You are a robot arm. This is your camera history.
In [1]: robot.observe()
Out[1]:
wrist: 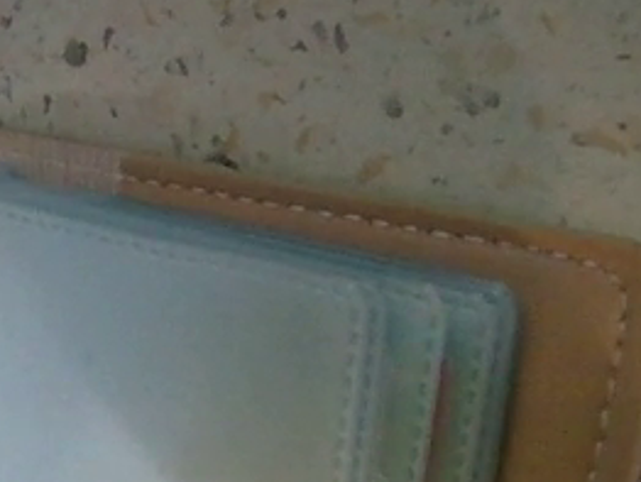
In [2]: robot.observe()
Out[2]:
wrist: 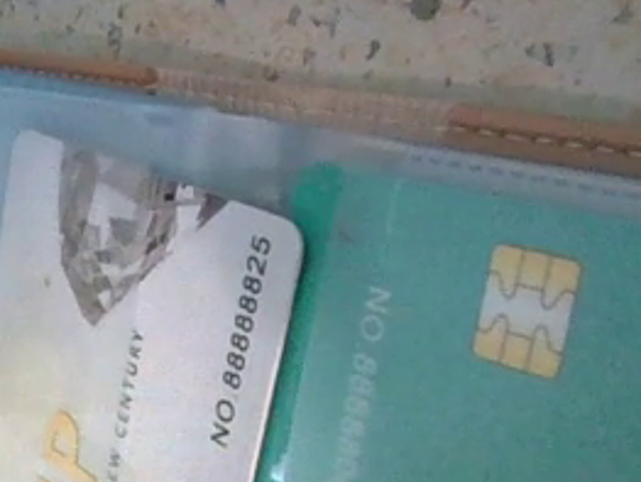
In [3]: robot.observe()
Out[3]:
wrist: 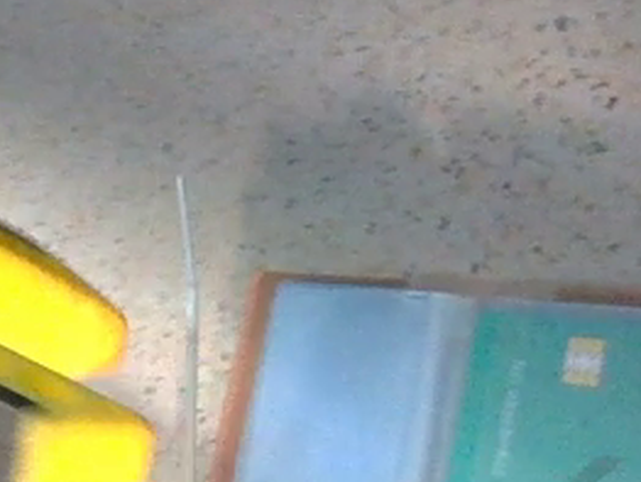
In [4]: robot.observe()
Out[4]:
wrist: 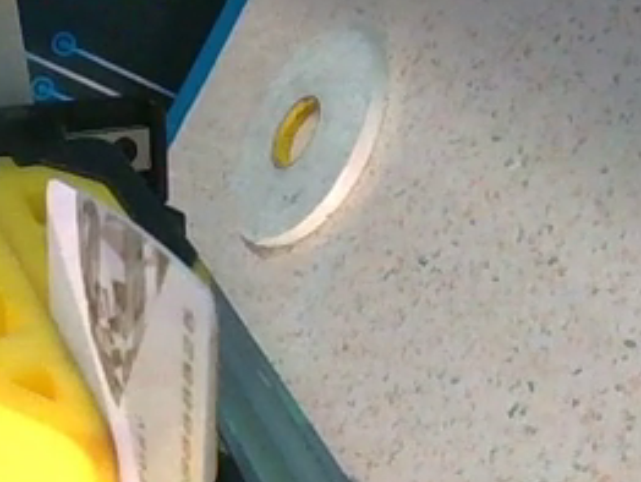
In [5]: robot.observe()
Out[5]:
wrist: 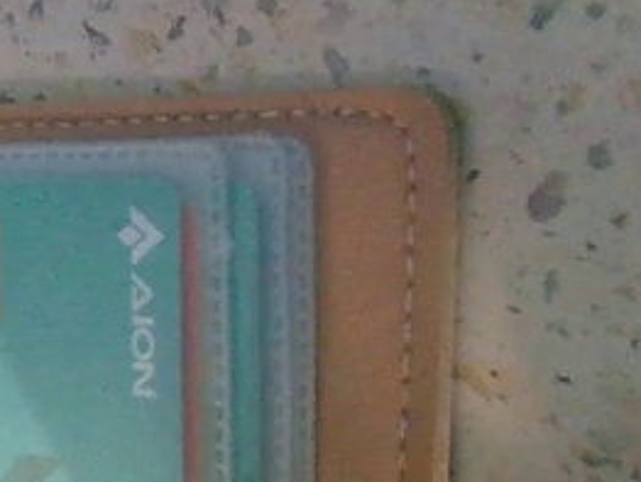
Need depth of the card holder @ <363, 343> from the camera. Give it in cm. Estimated at 9.2 centimeters.
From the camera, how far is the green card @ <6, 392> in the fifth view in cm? Estimated at 9.9 centimeters.
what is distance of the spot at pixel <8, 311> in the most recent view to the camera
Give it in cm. Approximately 9.8 centimeters.
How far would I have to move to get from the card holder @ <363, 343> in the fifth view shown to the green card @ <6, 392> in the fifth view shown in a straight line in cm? I'd say 3.9 centimeters.
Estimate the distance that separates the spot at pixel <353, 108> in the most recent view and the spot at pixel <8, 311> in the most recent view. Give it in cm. Approximately 4.1 centimeters.
